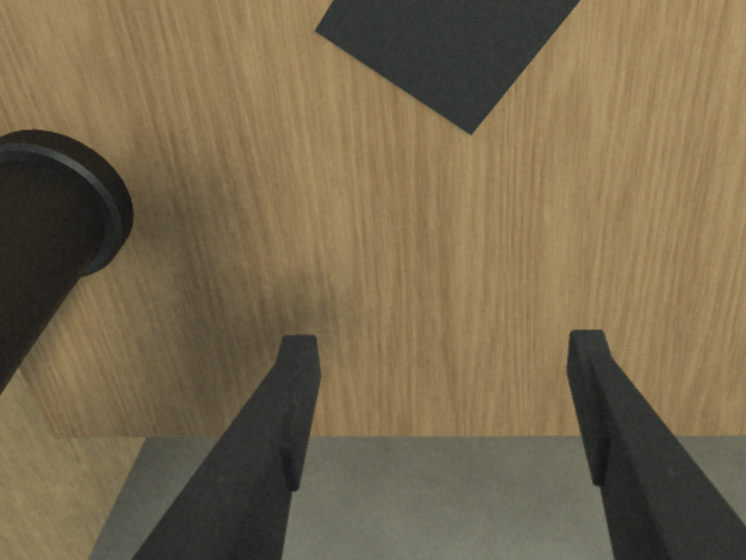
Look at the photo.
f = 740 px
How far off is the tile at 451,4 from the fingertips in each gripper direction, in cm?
right 1 centimetre; up 1 centimetre; forward 26 centimetres
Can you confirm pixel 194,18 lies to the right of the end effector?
nope
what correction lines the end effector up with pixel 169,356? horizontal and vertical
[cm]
left 18 centimetres; down 23 centimetres
